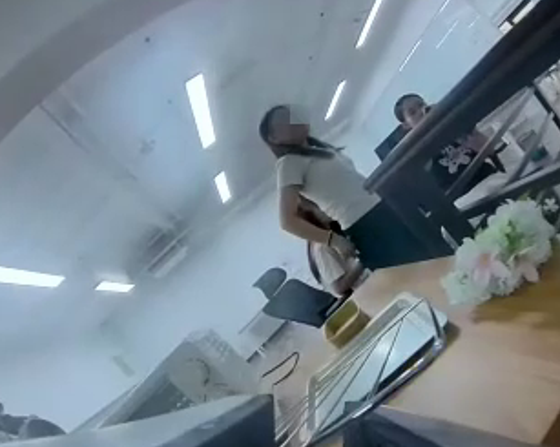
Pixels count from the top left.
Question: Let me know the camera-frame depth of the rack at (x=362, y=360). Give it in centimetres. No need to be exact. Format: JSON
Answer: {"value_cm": 48}

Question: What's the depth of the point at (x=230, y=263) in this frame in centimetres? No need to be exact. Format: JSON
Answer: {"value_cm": 551}

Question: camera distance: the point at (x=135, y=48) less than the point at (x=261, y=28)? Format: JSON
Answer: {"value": true}

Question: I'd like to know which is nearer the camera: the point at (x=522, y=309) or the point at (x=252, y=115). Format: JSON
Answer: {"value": "point at (x=522, y=309)"}

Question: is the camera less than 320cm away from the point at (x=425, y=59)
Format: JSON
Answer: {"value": false}

